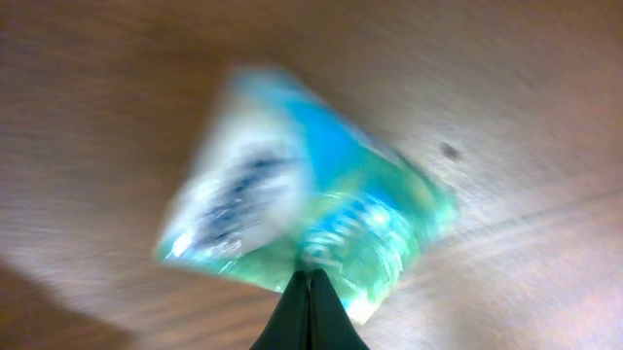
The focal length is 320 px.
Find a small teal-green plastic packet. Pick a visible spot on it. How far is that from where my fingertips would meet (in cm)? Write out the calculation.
Where the fingertips would meet: at (308, 287), depth ≈ 9.5 cm
Small teal-green plastic packet: at (304, 198), depth ≈ 10.0 cm
Forward = object depth − fingertip depth = 10.0 − 9.5 = 0.5 cm
Right of the fingertips ≈ -0.1 cm
Down from the fingertips ≈ -2.6 cm
Distance = √(forward² + right² + down²) = √(0.5² + (-0.1)² + (-2.6)²) = 2.6 cm
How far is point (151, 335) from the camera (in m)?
0.116
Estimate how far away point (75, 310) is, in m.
0.104
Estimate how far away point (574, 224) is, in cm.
16.7
